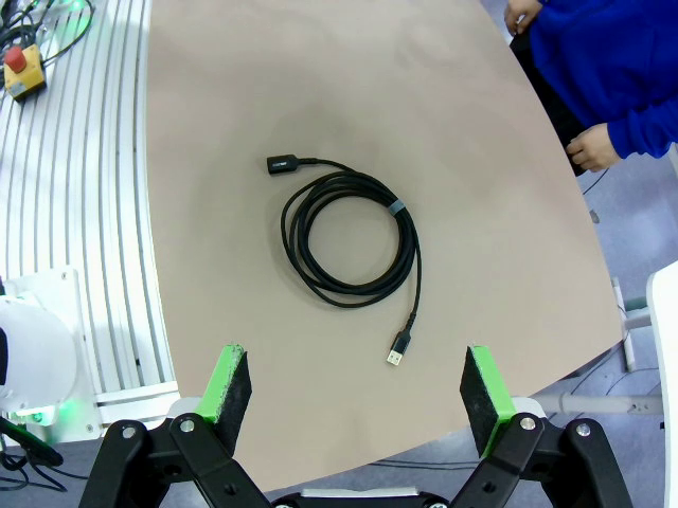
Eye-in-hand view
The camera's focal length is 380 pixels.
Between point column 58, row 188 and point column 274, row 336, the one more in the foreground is point column 274, row 336.
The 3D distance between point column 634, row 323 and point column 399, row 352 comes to 1680 millimetres.
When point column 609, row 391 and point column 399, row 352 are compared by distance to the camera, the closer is point column 399, row 352.
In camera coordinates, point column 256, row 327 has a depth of 363 millimetres.
